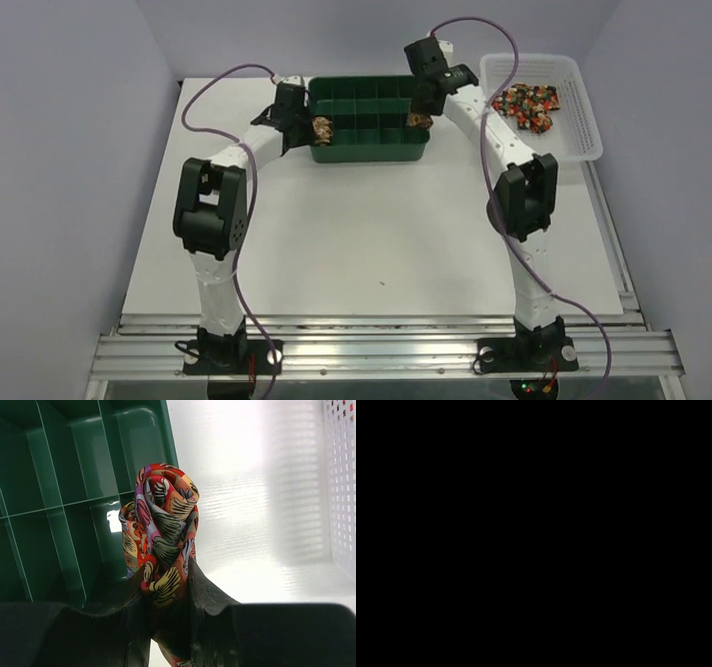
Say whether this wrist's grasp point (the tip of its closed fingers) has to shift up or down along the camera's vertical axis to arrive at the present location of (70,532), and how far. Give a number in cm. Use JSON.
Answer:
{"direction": "up", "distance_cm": 2.2}

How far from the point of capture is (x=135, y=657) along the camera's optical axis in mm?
80

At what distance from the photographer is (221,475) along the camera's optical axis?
0.940 feet

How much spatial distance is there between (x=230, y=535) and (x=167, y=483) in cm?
18.8

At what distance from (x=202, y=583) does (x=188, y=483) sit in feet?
0.203

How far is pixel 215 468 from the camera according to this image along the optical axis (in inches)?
11.25

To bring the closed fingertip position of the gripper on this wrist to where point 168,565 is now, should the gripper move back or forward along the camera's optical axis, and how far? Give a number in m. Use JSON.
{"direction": "back", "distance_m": 0.032}

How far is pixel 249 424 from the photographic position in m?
0.279

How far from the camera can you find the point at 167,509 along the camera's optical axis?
0.124m

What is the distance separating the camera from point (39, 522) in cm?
27.4

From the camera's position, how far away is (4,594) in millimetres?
265

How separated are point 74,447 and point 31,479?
6.7cm

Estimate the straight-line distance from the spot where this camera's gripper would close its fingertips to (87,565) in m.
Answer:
0.148

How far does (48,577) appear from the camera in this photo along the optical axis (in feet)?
0.887

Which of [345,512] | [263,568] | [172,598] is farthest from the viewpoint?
[263,568]

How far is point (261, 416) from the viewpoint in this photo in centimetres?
27.8

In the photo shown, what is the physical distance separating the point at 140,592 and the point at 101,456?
0.797 feet

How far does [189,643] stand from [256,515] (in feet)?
0.718

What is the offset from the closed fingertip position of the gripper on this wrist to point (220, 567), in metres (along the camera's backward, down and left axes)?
(-0.151, 0.025, -0.062)

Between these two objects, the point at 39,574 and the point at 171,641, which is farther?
the point at 39,574

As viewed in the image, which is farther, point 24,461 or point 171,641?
point 24,461

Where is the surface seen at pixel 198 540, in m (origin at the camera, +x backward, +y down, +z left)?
(-0.296, 0.007, -0.026)

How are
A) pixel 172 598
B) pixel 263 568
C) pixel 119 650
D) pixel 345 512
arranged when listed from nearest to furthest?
pixel 119 650 → pixel 172 598 → pixel 345 512 → pixel 263 568

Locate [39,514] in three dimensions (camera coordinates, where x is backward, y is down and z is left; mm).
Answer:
(-276, -26, 177)

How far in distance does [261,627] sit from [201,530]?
0.868 ft

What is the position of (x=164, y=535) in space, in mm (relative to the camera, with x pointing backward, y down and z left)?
(-119, 0, 8)

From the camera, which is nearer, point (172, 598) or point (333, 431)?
point (172, 598)
